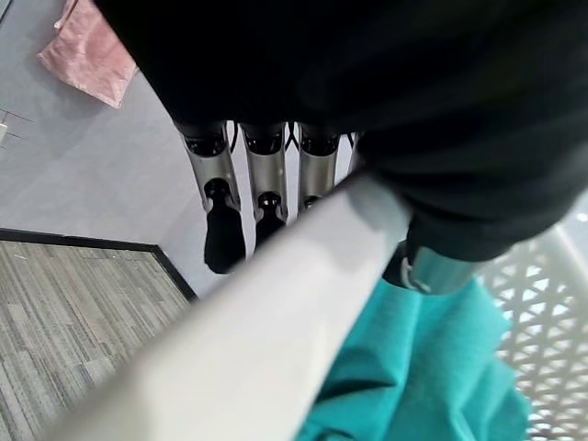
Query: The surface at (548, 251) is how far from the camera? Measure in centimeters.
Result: 16 cm.
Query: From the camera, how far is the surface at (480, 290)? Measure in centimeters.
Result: 13 cm.
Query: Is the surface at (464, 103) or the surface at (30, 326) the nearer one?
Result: The surface at (464, 103).
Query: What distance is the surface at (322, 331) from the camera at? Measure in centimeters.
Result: 6 cm.
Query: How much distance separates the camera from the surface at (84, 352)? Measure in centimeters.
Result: 84 cm.
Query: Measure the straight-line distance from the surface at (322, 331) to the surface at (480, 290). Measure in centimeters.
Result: 10 cm.
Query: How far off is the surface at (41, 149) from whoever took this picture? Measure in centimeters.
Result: 82 cm.
